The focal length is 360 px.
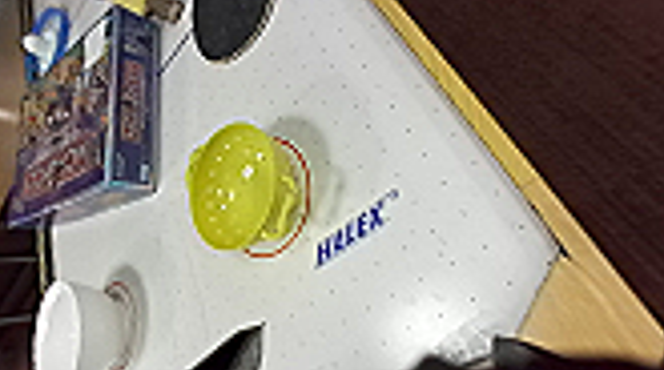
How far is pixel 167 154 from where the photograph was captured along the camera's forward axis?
1.663ft

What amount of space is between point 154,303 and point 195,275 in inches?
3.70

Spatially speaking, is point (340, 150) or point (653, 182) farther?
point (653, 182)

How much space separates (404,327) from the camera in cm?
26.3

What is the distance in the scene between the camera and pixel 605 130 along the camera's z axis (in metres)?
0.832

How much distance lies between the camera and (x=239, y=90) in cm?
42.8

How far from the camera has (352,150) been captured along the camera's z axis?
316 mm

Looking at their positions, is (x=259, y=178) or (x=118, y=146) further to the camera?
(x=118, y=146)

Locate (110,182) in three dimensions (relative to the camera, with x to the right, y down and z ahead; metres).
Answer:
(-0.282, -0.003, 0.460)

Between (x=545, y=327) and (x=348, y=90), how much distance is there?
23.3 cm

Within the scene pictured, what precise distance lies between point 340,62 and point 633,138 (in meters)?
0.801

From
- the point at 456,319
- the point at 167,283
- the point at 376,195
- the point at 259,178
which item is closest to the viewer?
the point at 456,319

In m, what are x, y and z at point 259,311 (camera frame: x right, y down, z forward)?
(-0.071, 0.125, 0.358)

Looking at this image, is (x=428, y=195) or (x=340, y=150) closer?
(x=428, y=195)

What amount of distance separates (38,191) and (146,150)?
0.276 metres

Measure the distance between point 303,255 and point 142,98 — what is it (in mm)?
358

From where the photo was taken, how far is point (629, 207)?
2.582 feet

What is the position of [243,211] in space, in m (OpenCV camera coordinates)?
(-0.089, 0.026, 0.366)

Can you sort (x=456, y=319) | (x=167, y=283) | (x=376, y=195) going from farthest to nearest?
(x=167, y=283), (x=376, y=195), (x=456, y=319)

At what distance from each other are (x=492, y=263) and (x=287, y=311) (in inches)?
7.44

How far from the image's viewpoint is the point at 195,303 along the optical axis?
1.393 ft

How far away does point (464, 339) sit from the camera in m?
0.236

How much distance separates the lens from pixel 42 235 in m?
0.718
